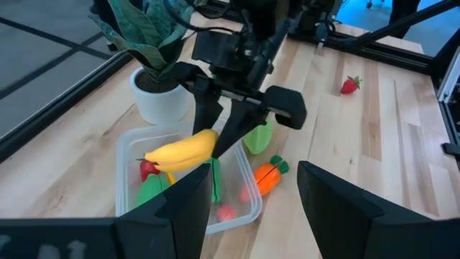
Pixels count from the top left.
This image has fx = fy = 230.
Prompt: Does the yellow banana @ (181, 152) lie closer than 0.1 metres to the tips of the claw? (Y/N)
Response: N

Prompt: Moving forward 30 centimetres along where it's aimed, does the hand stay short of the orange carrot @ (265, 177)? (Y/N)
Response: N

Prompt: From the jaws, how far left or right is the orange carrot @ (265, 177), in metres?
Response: right 0.038 metres

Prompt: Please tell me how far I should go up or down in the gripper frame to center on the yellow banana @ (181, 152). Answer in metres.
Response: down 0.050 metres

